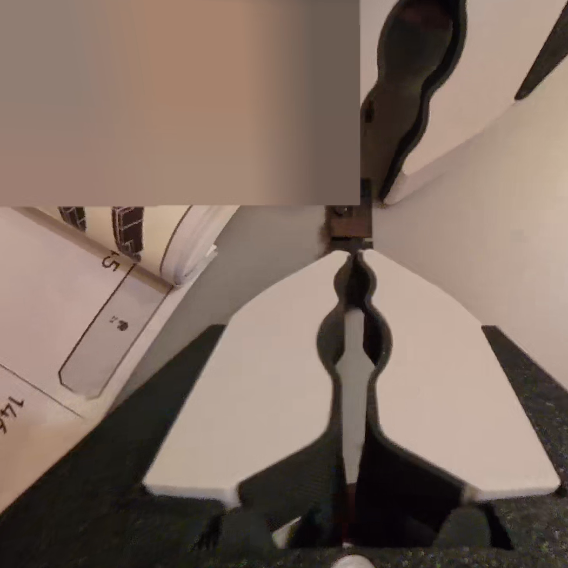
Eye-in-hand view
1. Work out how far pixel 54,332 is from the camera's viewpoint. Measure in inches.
6.8 inches.
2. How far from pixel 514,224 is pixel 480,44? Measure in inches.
2.7 inches.
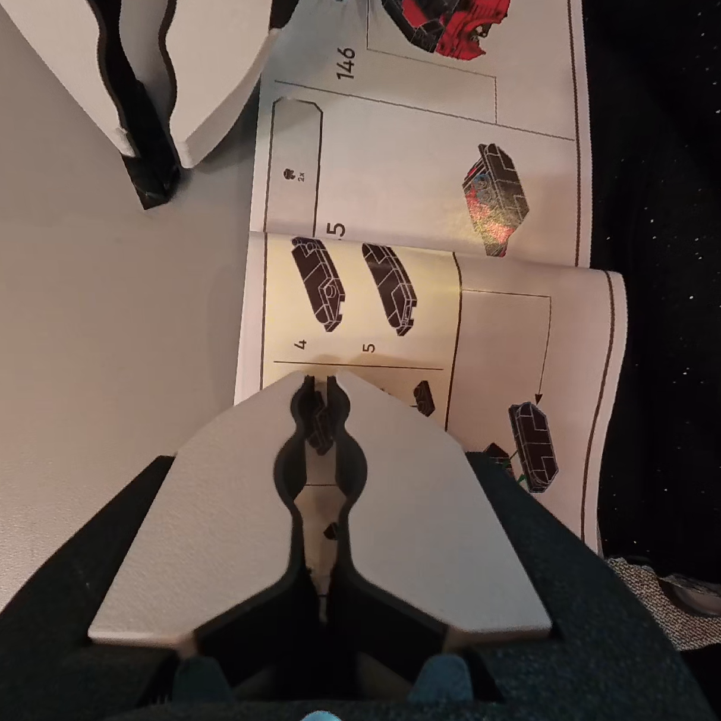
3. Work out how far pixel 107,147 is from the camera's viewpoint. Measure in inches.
6.2 inches.
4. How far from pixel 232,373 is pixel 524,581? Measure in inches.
4.3 inches.
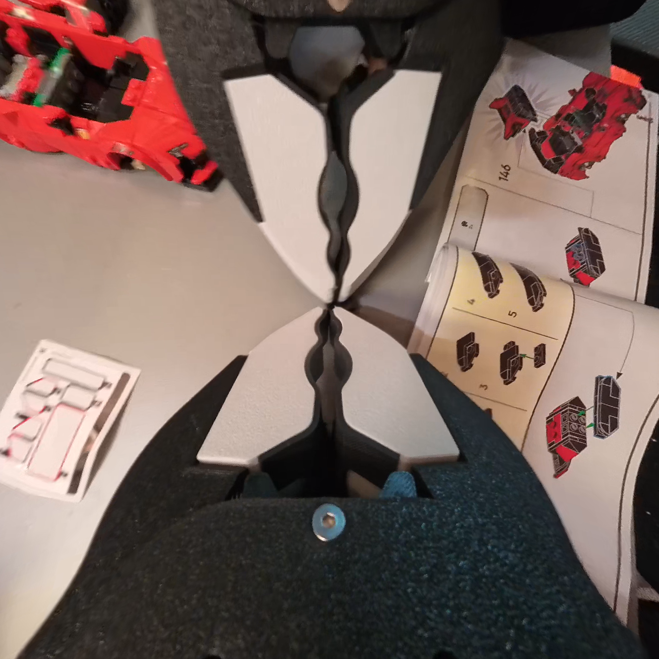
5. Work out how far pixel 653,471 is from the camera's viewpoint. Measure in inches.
5.7 inches.
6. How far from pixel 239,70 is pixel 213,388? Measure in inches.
3.5 inches.
